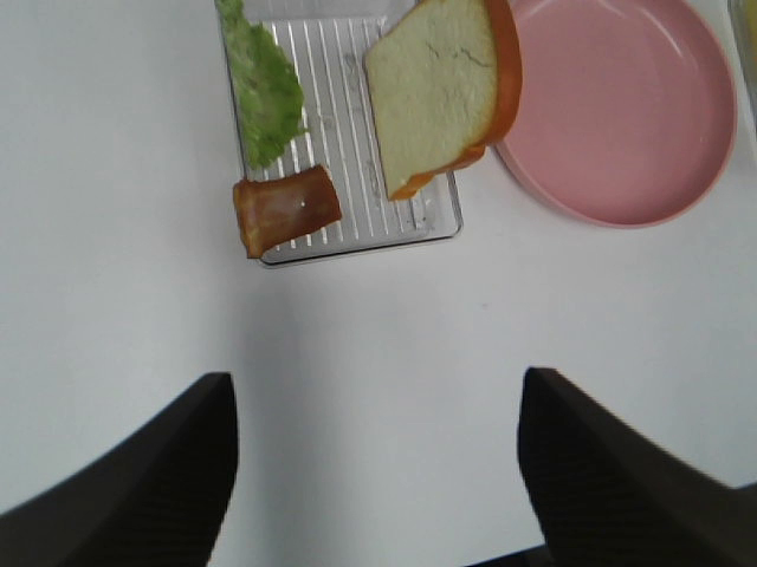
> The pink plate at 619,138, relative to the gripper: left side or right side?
right
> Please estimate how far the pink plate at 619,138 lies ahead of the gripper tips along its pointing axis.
36.2 cm
